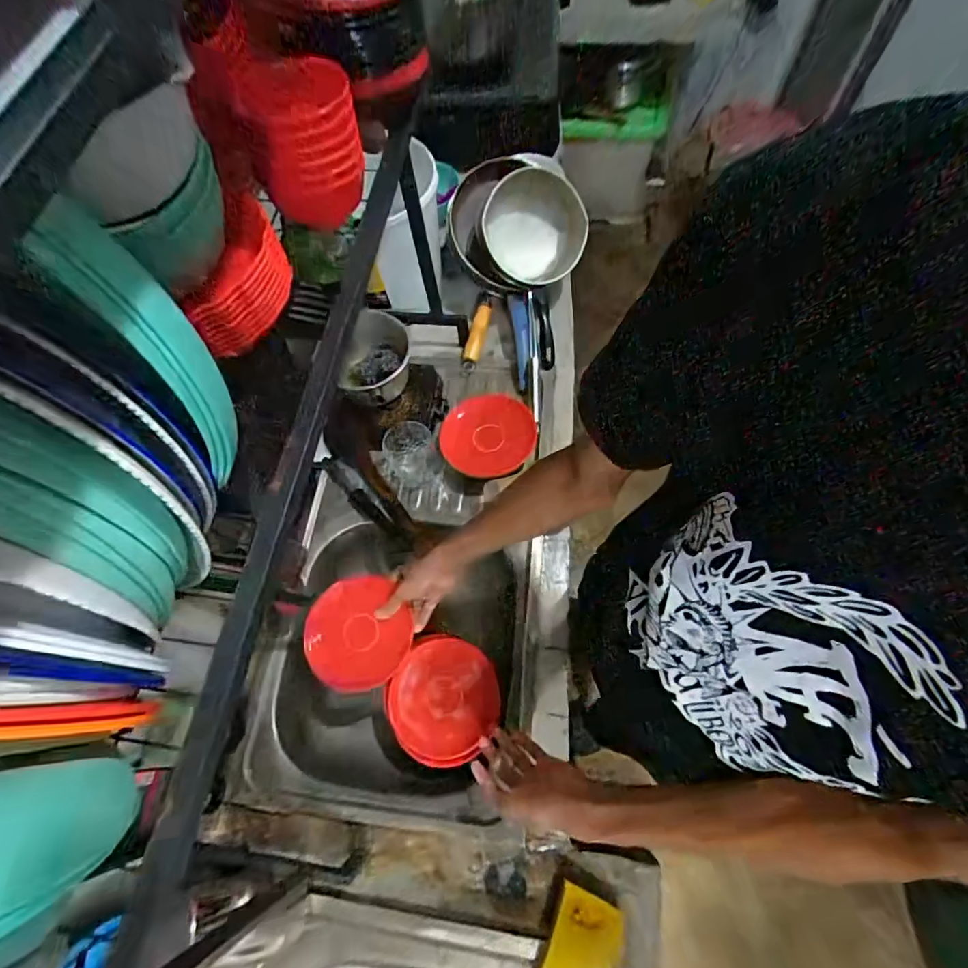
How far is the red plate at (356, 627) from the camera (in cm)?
71.4
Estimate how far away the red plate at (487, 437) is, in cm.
81.4
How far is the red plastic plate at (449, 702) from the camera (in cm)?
71.0
